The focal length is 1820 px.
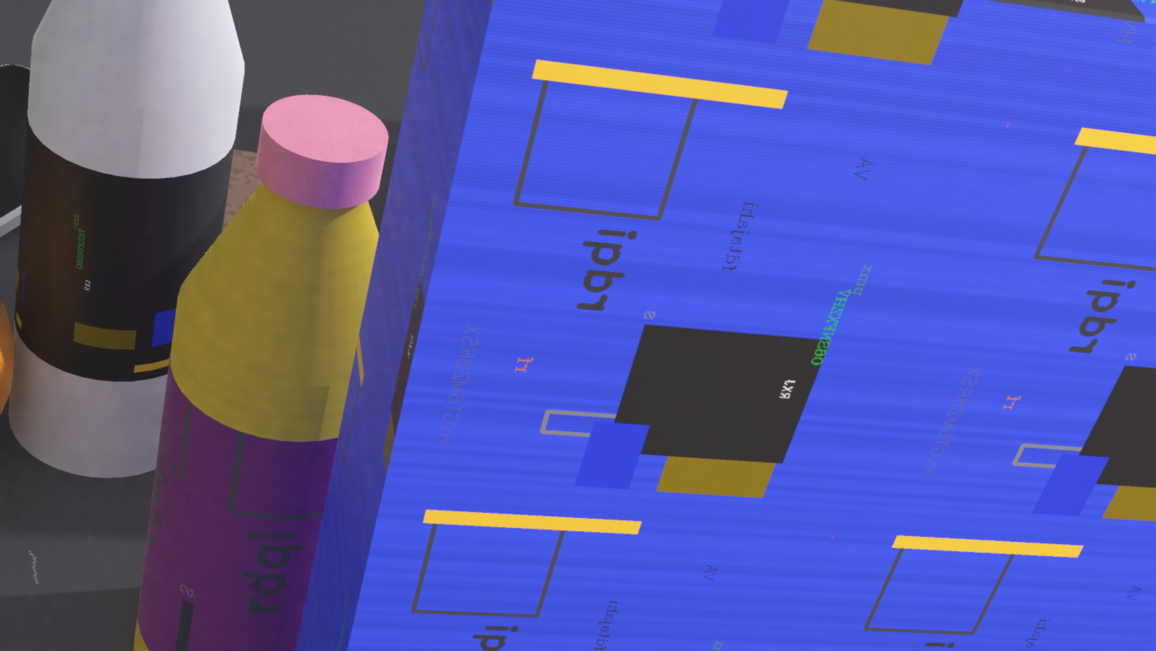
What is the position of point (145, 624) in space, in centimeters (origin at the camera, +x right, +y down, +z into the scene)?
(-12.1, 8.4, 50.9)

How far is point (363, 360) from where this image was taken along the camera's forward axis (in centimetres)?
38.6

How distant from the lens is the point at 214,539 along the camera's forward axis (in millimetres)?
473

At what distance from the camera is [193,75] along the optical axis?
0.508 meters

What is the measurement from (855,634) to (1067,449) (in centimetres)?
6.3

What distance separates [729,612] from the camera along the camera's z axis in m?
0.388

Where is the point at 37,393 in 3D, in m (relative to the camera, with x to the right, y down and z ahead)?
(-0.169, 0.021, 0.568)

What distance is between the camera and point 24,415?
0.578m

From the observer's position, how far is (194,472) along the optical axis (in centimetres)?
46.5

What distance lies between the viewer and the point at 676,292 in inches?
13.07

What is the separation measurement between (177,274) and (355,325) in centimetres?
12.1

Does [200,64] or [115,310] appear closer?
[200,64]

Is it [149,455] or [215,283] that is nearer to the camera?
[215,283]

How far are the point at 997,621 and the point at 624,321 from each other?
0.422ft

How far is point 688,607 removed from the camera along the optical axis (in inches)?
15.16

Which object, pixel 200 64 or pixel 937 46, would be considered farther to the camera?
pixel 200 64

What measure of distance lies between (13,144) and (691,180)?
45.8 centimetres
